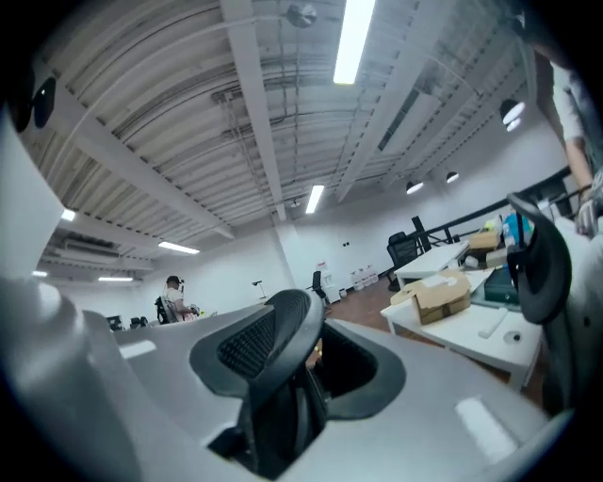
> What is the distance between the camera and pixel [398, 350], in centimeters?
4cm.
